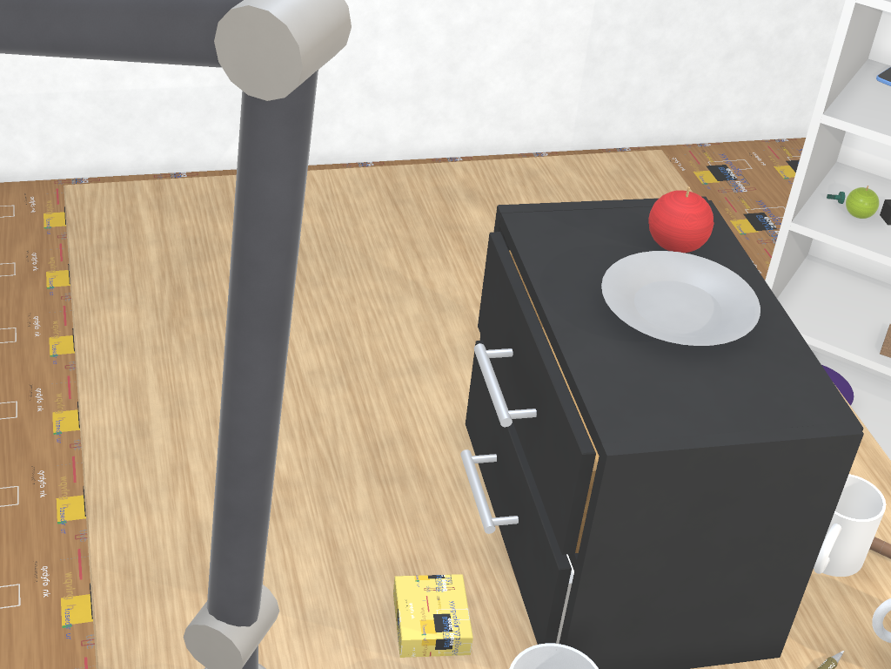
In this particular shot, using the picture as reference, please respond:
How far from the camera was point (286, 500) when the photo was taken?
1.405 meters

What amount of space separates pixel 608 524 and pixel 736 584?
168 millimetres

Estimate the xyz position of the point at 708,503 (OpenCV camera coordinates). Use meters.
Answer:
(0.224, 0.143, 1.128)

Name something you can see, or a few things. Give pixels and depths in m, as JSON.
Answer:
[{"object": "plate", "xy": [680, 298], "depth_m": 1.241}, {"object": "box", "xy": [432, 616], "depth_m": 1.264}]

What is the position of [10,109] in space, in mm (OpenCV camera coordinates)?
(-1070, -554, 3269)

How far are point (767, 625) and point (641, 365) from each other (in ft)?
0.977

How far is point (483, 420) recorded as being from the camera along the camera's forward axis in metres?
1.415

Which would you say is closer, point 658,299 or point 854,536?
point 658,299

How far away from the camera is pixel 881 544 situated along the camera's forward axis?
1.410 metres

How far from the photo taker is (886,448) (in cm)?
283.5

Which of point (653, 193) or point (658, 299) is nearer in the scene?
point (658, 299)

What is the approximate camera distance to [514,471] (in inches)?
51.29

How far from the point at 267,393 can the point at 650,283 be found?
1.533 feet

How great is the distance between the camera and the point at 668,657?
125.5cm

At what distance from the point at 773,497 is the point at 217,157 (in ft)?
8.482

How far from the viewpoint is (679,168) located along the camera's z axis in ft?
12.262

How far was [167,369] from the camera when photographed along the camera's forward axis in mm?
1555

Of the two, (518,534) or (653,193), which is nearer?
(518,534)
